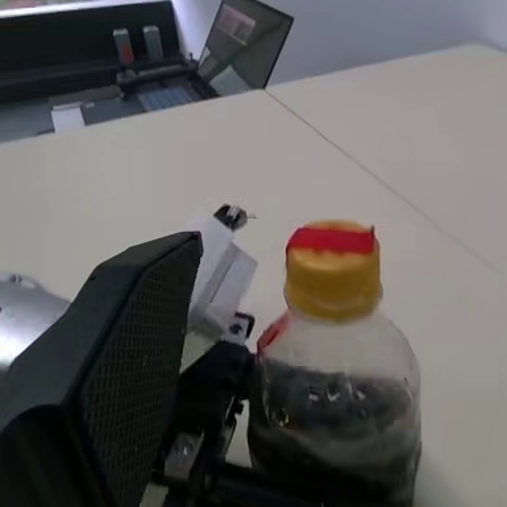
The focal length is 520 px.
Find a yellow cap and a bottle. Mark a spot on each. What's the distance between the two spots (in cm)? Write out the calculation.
Yellow cap: pixel (332, 253), depth ≈ 15.9 cm
Bottle: pixel (335, 418), depth ≈ 17.4 cm
Gap in the image plane ≈ 5.7 cm
Depth gap = 17.4 − 15.9 = 1.5 cm
Straight-line distance = √(gap in the image plane² + depth gap²) = √(5.7² + 1.5²) = 5.9 cm
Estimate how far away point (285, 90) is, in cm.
72.2
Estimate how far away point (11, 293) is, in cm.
21.2
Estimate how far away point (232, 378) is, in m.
0.199
